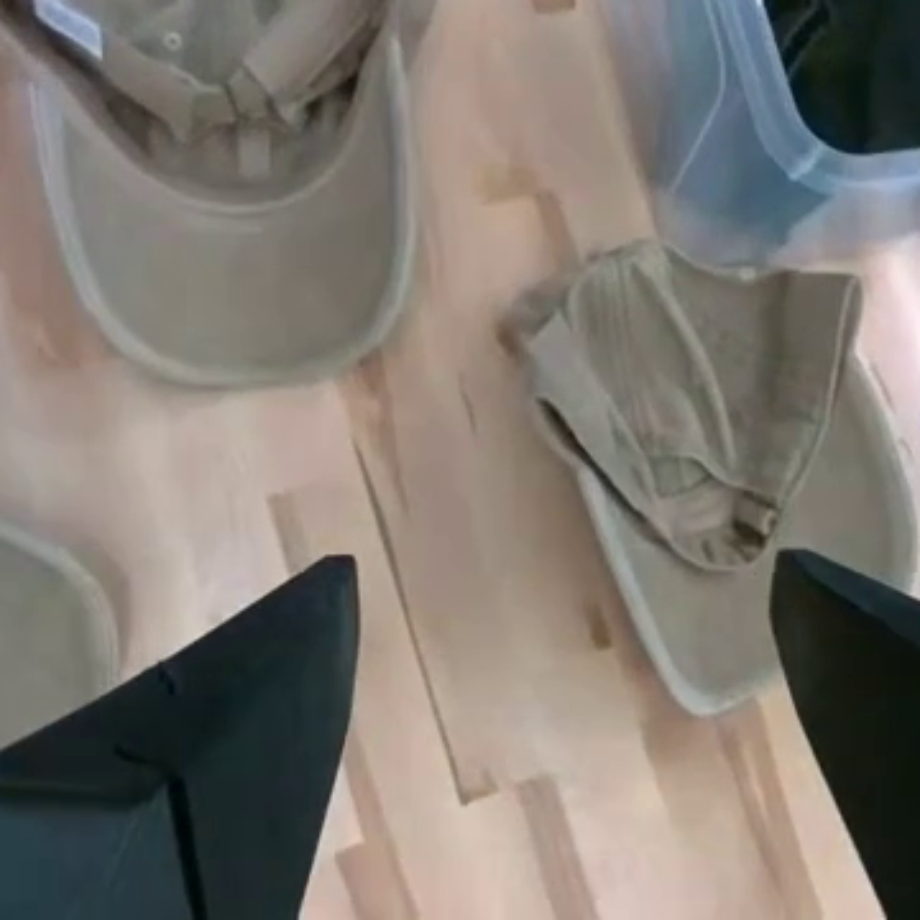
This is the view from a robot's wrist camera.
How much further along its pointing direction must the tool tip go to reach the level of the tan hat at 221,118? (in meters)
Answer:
0.318 m
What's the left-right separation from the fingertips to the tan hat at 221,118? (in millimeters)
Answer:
left 143 mm
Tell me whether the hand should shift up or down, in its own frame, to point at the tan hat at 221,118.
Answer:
up
